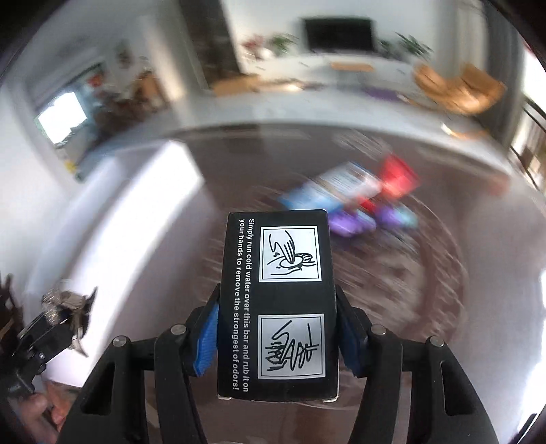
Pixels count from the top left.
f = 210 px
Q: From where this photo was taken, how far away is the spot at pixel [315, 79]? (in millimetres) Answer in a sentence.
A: From the lens, the spot at pixel [315, 79] is about 2097 mm away.
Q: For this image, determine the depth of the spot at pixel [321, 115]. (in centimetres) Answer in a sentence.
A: The spot at pixel [321, 115] has a depth from the camera of 158.8 cm.
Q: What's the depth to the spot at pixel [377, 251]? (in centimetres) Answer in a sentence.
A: The camera is separated from the spot at pixel [377, 251] by 23.6 cm.
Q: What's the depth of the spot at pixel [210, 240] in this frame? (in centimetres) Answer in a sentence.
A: The distance between the lens and the spot at pixel [210, 240] is 30.0 cm.
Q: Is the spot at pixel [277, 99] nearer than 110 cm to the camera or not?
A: no
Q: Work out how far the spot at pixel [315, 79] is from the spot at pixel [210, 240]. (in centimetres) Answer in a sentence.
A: A straight line from the spot at pixel [315, 79] to the spot at pixel [210, 240] would be 273.5 cm long.
